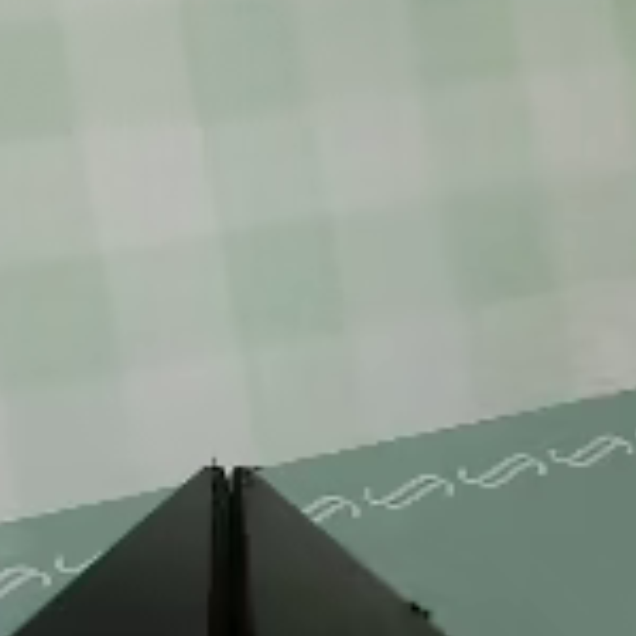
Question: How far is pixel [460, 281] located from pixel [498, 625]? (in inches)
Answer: 4.7 in

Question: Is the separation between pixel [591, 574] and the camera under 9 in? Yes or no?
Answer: no

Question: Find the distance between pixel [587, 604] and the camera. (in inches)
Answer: 14.3 in

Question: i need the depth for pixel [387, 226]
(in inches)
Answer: 13.7 in

